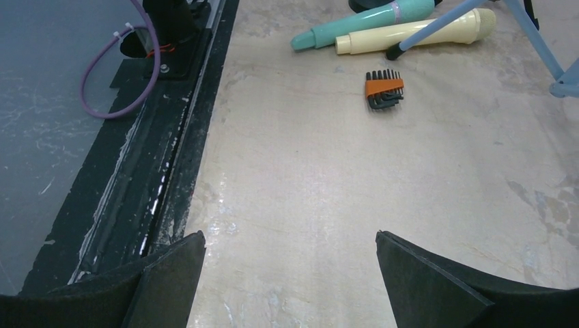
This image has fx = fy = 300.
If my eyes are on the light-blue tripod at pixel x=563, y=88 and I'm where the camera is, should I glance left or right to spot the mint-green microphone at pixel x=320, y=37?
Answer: Left.
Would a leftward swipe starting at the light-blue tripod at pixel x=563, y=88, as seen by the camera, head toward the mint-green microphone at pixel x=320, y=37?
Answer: Yes.
